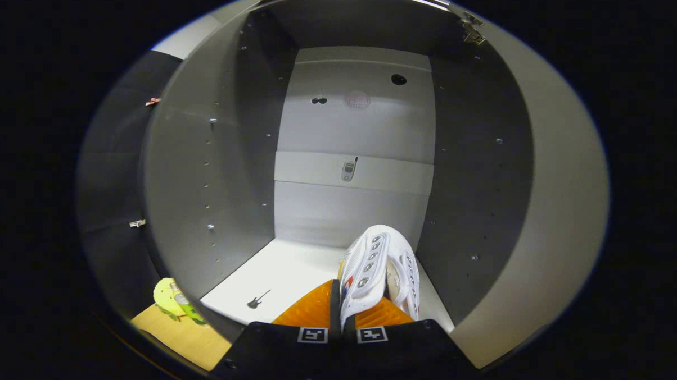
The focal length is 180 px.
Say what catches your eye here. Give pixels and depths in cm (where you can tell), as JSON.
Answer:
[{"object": "white mesh shoe", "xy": [374, 264]}, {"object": "hinge", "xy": [473, 33]}, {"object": "open door", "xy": [548, 216]}, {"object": "shoe cabinet", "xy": [239, 177], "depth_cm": 25.1}, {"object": "small guitar sticker", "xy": [256, 301], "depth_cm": 17.9}, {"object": "phone sticker", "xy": [348, 170], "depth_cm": 35.1}]

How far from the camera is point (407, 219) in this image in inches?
13.90

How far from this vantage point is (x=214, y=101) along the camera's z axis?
16.0cm

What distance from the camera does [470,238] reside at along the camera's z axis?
0.18 meters

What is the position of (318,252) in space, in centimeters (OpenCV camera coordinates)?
(-4.1, 14.3, 34.6)

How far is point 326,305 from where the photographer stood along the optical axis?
0.09m

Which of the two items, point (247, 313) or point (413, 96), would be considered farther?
point (413, 96)

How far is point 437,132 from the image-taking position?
31.5 centimetres

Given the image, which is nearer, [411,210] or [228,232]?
[228,232]

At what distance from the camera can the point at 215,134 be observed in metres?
0.18

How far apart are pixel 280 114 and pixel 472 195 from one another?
1.253ft

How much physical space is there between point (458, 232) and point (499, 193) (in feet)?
0.32

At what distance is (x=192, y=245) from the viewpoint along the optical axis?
0.15 m

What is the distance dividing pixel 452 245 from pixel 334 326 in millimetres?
227

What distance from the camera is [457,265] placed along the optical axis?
191 millimetres

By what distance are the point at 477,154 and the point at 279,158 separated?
13.68 inches

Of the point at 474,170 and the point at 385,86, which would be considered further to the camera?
the point at 385,86

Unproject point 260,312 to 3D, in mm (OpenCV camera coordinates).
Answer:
(-98, 168, 159)
